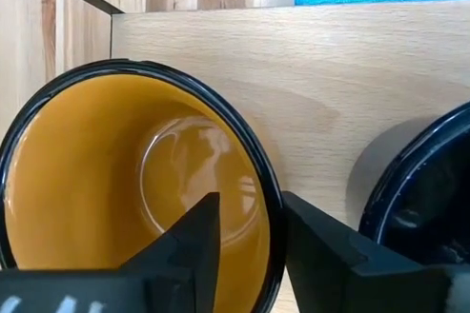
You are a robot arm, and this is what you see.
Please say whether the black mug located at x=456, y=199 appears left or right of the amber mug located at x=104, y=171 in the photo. right
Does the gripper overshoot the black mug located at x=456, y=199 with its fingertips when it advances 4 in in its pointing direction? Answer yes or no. yes
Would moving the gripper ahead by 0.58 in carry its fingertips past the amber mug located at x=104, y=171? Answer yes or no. no
